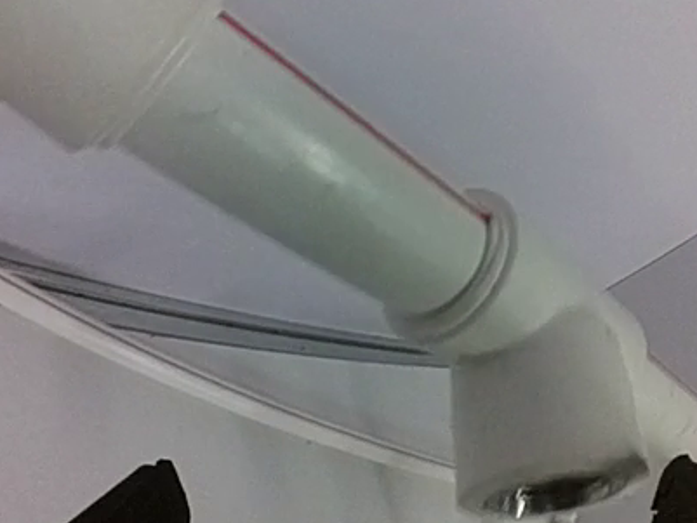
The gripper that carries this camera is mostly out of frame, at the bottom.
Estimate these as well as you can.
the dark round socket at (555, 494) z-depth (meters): 0.108
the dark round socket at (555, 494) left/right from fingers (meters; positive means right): +0.025
